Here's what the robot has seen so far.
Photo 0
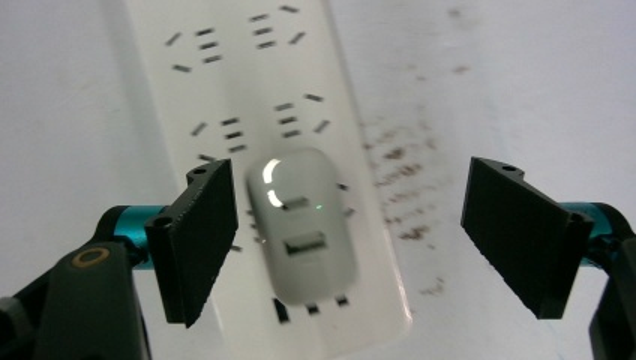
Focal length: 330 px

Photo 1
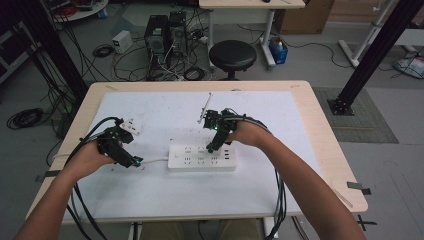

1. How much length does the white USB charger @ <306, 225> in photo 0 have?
~6.8 cm
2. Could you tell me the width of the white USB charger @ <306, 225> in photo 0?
~4.0 cm
